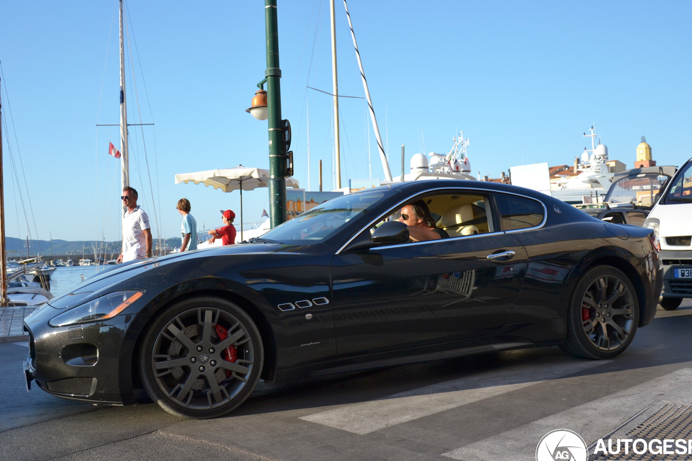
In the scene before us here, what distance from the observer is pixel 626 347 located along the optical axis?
16.8ft

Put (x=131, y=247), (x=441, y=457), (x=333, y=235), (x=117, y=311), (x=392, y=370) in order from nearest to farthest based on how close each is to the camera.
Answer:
(x=441, y=457)
(x=117, y=311)
(x=333, y=235)
(x=392, y=370)
(x=131, y=247)

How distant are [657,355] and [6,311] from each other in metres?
10.4

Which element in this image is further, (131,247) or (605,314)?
(131,247)

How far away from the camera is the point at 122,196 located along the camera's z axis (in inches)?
338

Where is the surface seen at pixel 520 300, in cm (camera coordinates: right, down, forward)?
(126, 50, 455)

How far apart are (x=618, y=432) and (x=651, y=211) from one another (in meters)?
5.51

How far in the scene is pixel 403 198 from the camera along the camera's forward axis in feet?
14.7

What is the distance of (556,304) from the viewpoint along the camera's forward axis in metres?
4.71

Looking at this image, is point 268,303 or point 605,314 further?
point 605,314

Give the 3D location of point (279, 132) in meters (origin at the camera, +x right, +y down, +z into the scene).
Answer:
(-0.82, -1.21, 7.78)

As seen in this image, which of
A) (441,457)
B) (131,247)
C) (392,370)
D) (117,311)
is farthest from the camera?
(131,247)

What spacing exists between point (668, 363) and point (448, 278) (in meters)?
1.93

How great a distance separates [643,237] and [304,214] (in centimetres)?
289

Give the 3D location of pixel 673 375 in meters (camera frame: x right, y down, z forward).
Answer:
(2.25, 1.00, 4.34)

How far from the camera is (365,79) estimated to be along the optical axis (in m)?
21.7

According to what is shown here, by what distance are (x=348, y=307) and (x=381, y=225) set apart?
604mm

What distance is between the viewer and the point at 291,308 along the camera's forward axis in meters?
3.77

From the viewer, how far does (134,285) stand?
3553 mm

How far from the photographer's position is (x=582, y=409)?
11.7 feet

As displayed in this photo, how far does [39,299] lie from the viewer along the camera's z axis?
89.7ft

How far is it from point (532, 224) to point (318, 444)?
8.42 feet

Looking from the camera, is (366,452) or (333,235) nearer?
(366,452)
